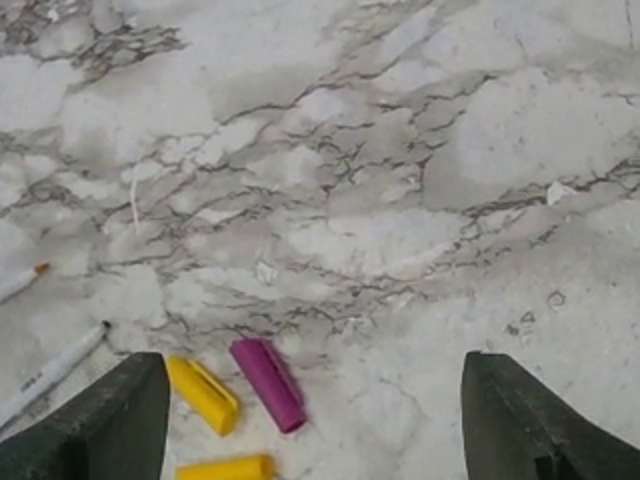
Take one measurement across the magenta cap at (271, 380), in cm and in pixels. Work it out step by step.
Actual span ≈ 4.1 cm
Opposite edges: (245, 338), (300, 426)
Span in pixels = sqrt((300 - 245)^2 + (426 - 338)^2) = 104 px
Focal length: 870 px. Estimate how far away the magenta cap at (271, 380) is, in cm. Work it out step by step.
Depth = focal length * actual span / span in pixels = 870 * 4.1 / 104 = 34.3 cm
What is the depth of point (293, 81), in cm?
36.2
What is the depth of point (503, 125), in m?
0.316
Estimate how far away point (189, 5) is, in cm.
39.6
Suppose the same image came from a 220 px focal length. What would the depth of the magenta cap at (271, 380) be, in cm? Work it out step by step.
Depth = focal length * actual span / span in pixels = 220 * 4.1 / 104 = 8.7 cm
